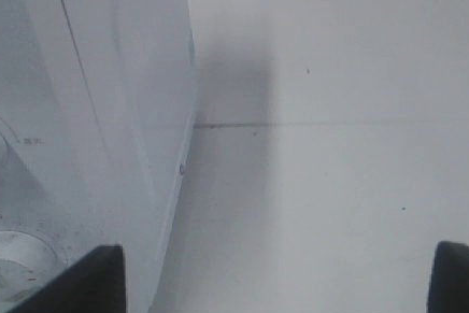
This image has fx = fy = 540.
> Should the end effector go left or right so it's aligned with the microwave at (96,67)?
I'm going with left.
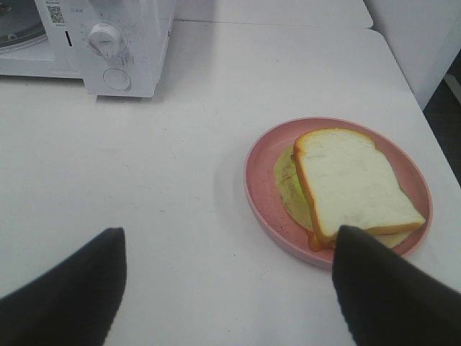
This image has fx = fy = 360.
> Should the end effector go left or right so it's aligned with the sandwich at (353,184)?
I'm going with right.
